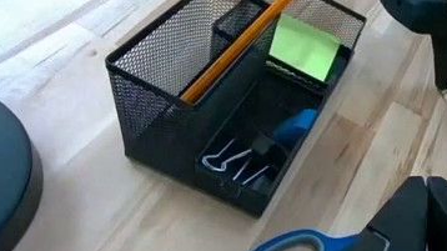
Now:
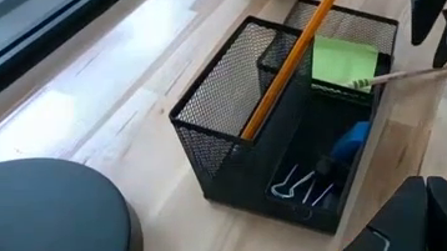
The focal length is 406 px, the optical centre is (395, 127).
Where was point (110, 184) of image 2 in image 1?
[15, 119]
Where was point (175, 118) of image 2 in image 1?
[112, 63]
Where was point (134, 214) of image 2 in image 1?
[37, 158]
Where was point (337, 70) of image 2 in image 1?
[295, 52]
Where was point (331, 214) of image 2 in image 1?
[260, 196]
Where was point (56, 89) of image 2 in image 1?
out of view
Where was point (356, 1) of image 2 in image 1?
out of view
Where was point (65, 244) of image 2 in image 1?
out of view
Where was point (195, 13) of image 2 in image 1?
out of view
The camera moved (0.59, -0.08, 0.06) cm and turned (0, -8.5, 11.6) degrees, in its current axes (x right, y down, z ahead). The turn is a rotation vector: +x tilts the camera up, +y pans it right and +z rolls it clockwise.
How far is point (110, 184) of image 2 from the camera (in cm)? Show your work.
In image 1: (15, 119)
Lens distortion: too large to triangulate
Estimated depth ≈ 27.3 cm
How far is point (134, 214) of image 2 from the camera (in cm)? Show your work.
In image 1: (37, 158)
Lens distortion: too large to triangulate
Estimated depth ≈ 28.2 cm
